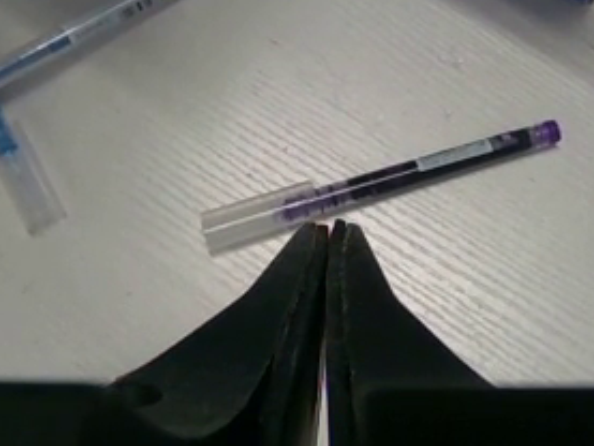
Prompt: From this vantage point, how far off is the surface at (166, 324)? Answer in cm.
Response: 31.0 cm

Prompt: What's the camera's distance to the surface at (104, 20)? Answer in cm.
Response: 33.4 cm

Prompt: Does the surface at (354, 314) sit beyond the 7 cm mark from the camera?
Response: yes

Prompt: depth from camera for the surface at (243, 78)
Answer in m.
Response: 0.335 m

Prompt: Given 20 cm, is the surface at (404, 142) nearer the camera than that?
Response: no

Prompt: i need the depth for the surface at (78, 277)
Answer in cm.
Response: 31.6 cm

